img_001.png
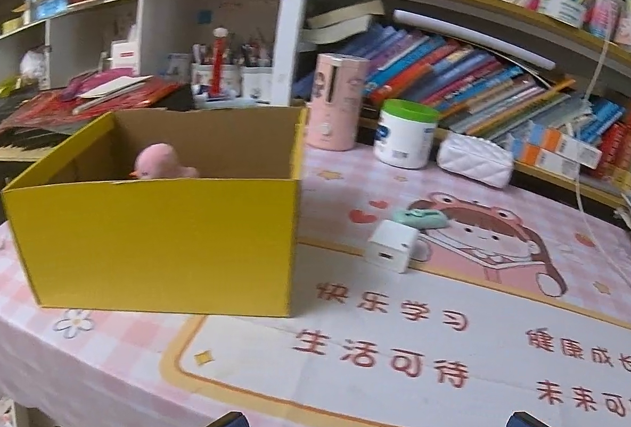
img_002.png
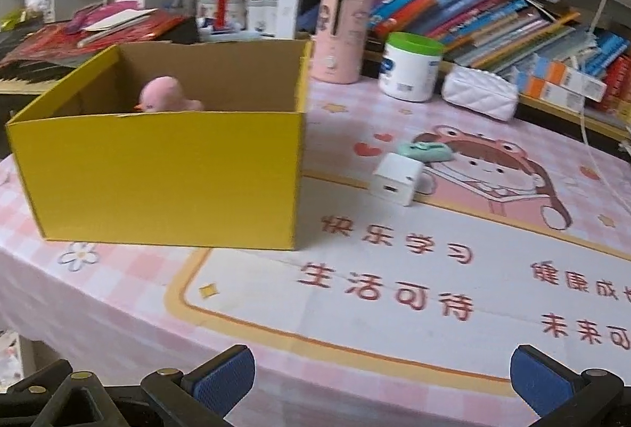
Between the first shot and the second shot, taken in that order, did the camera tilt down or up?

down

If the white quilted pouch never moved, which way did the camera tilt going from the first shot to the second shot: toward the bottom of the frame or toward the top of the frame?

toward the bottom of the frame

